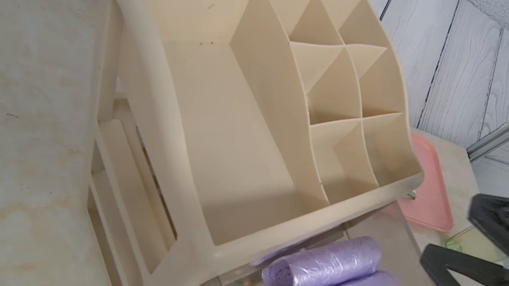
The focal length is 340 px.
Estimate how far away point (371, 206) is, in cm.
23.7
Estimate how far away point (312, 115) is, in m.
0.272
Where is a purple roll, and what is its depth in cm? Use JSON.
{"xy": [313, 269], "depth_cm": 23.7}
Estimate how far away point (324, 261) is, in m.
0.244
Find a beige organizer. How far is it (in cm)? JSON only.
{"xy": [252, 138], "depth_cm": 23.5}
